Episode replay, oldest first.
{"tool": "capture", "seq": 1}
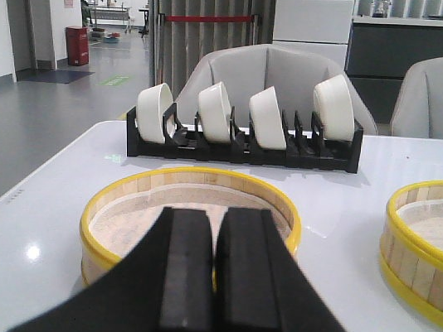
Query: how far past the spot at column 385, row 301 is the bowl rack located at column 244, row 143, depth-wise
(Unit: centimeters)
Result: 33.1
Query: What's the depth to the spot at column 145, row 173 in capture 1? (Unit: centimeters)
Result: 50.7
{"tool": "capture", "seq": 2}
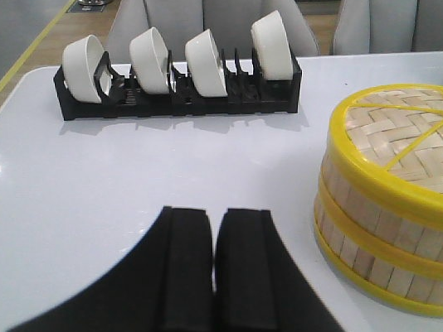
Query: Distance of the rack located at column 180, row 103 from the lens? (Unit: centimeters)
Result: 68.5
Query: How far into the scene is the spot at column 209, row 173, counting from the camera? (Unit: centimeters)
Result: 57.9
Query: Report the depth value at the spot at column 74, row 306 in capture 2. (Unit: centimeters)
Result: 7.4
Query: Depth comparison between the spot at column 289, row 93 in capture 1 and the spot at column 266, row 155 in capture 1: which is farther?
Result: spot at column 289, row 93 in capture 1
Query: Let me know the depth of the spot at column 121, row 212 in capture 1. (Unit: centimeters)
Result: 47.7
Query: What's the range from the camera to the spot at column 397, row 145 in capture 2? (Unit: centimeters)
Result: 37.7
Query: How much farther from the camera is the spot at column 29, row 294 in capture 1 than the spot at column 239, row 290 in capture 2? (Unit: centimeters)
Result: 30.6
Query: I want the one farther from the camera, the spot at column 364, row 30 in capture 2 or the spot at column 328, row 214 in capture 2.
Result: spot at column 364, row 30 in capture 2
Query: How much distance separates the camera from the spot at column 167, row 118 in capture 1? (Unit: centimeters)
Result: 74.6
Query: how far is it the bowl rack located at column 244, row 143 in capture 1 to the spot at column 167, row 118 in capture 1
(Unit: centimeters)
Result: 15.0
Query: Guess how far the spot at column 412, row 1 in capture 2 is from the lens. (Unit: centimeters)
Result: 100.5
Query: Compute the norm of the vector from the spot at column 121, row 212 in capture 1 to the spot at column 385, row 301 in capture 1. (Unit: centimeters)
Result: 29.5
